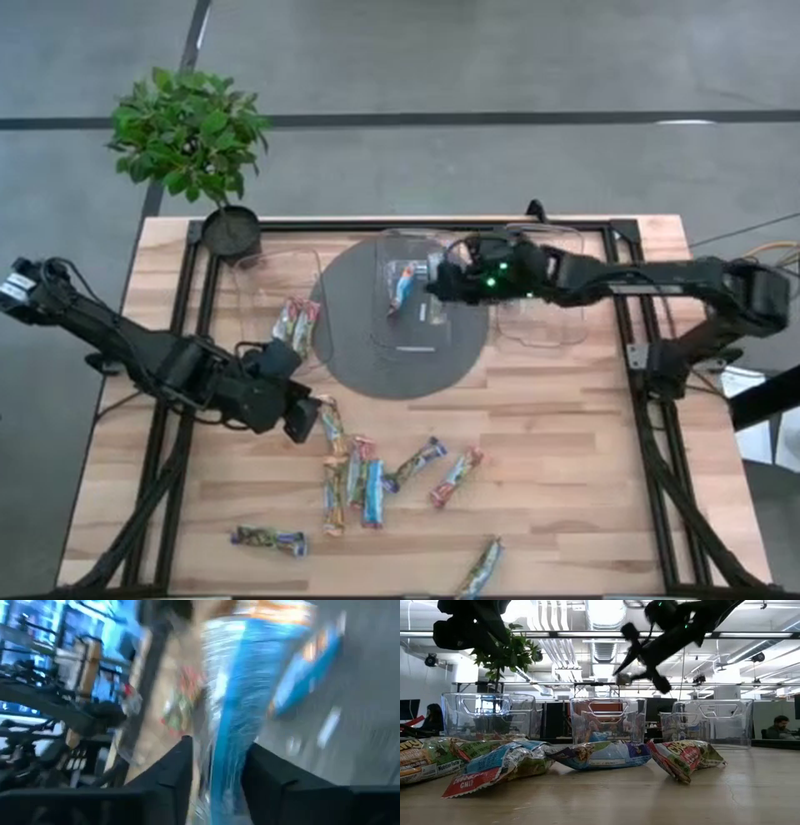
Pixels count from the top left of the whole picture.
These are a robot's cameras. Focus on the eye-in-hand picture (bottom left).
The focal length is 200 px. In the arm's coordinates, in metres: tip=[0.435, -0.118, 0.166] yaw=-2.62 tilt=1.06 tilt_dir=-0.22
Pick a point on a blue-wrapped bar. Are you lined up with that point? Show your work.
Blue-wrapped bar: pixel (222, 743)
Where the gripper would land if lowered straight down: (340, 757)
Error right in the picture: about 0.018 m (measured parallel to the ground, though from here the point appears left of the landing spot)
Error up in the picture: about -0.001 m
Picture right, in the arm's axes = (cos(yaw), sin(yaw)) = (cos(-2.62), sin(-2.62)) = (-0.867, -0.498)
Picture up, in the arm's axes = (-sin(yaw), cos(yaw)) = (0.498, -0.867)
Move = error right * picture right + error up * picture up = 0.018 * (-0.867, -0.498) + (-0.001) * (0.498, -0.867) = (-0.016, -0.008) m
New position = tip + move = (0.435, -0.118) + (-0.016, -0.008) = (0.419, -0.126) m
Distance to move = sqrt((-0.016)^2 + (-0.008)^2) = 0.018 m
Lined up (within 0.02 m)? 0.018 < 0.02, so yes
